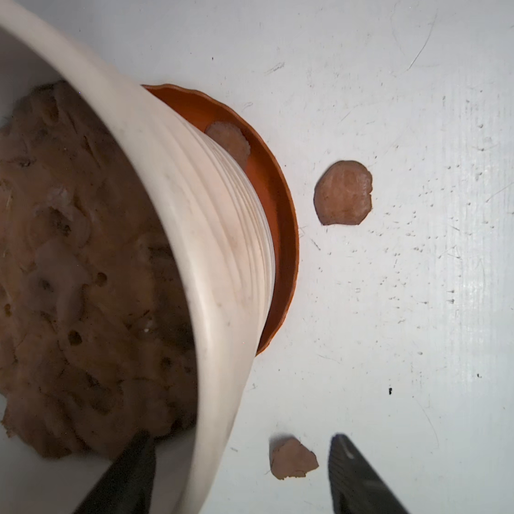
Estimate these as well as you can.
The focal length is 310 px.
How far ahead, along the approach direction, is the brown saucer at pixel (195, 106) from the gripper fingers? 19.2 centimetres
Side of the brown saucer at pixel (195, 106) with respect to the end effector: left or right? left
Looking through the gripper camera, what's the vertical distance between the gripper's aim line and the brown saucer at pixel (195, 106)? up: 8.5 centimetres
